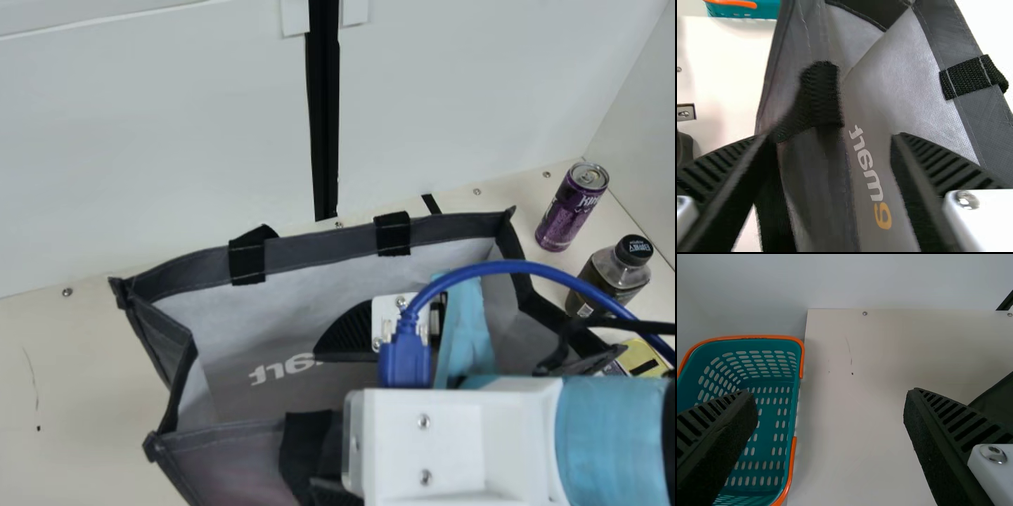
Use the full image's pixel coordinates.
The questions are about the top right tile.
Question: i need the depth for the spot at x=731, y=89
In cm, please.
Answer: 47.0

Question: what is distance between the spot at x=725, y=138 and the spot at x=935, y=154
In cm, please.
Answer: 44.8

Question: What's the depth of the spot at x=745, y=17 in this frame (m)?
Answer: 0.543

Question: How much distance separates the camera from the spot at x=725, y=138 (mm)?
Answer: 431

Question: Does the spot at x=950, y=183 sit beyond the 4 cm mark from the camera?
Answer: Yep

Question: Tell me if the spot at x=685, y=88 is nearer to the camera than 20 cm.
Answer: Nope

